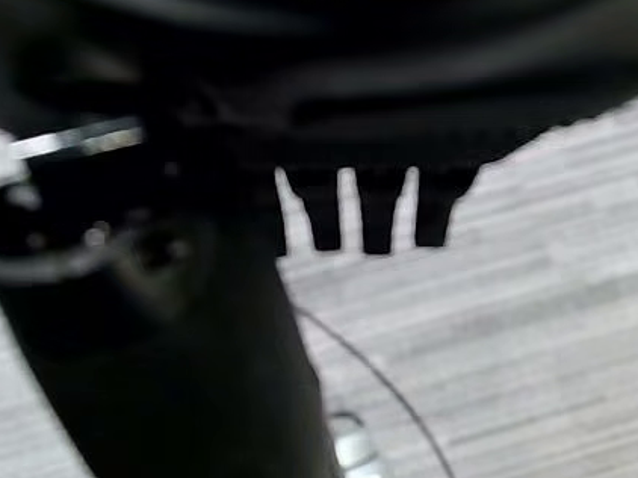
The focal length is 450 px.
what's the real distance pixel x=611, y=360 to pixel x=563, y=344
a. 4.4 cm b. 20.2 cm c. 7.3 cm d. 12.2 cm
c
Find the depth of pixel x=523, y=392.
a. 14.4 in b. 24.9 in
b
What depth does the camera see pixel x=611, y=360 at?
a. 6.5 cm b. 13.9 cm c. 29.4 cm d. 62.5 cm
d
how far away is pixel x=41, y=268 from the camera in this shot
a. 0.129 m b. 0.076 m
b
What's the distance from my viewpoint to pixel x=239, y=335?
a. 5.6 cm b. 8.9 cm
b
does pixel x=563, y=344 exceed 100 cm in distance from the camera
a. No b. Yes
a
